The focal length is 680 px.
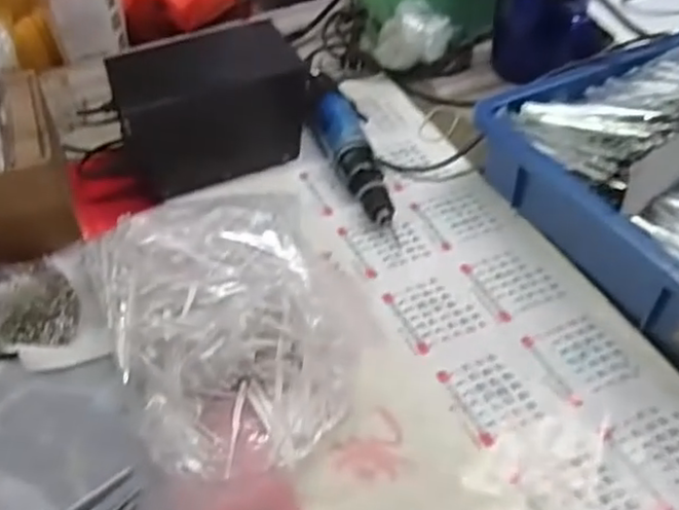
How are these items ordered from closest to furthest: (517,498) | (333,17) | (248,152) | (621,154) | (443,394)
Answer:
(517,498) → (443,394) → (621,154) → (248,152) → (333,17)

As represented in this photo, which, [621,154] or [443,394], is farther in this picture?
[621,154]

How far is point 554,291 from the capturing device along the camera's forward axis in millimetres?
543

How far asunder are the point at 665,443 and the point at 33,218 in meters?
0.484

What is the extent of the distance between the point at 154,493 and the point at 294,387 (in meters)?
0.113

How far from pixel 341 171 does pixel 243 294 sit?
0.664ft

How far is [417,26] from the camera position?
2.313 feet

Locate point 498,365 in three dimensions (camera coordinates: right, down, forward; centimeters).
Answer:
(11.4, 7.9, 49.3)

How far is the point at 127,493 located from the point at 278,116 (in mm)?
351

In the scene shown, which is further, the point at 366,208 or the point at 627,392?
the point at 366,208

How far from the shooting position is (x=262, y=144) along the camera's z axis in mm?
627

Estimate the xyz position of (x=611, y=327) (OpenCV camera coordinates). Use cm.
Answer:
(20.1, 5.4, 51.5)

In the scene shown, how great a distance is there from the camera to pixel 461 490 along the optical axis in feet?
1.400

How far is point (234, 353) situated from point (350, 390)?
8.4 centimetres

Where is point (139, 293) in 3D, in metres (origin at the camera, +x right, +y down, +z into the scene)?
(-0.137, 0.026, 0.457)

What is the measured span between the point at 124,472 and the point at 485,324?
0.278m

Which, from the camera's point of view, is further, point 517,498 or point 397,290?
point 397,290

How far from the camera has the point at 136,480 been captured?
426 millimetres

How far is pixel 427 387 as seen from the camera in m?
0.477

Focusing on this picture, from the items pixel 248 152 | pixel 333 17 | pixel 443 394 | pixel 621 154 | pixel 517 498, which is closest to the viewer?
pixel 517 498

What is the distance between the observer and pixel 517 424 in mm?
460

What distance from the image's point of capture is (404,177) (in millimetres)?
634

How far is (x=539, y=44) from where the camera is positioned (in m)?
0.701
